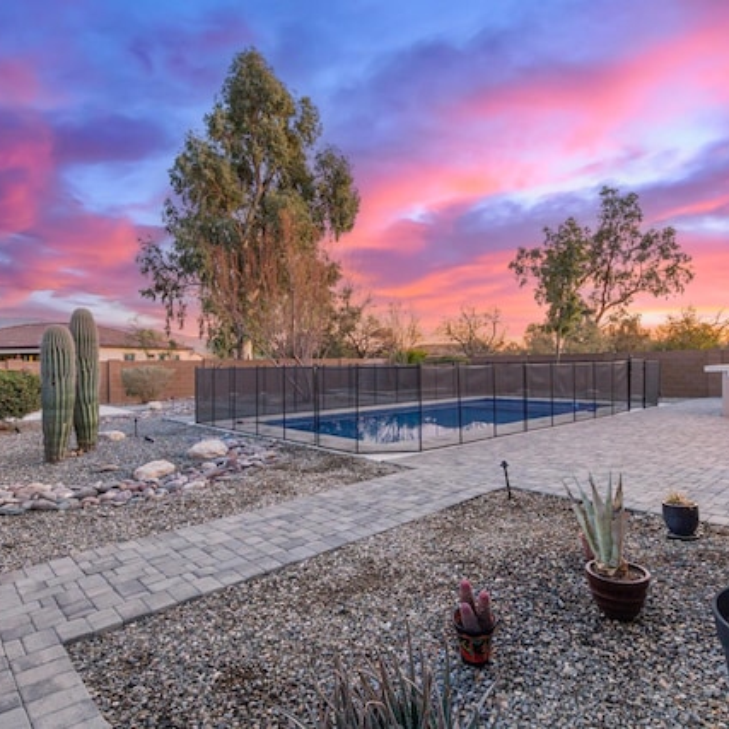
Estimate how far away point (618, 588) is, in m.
2.33
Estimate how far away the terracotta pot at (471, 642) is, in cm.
203.9
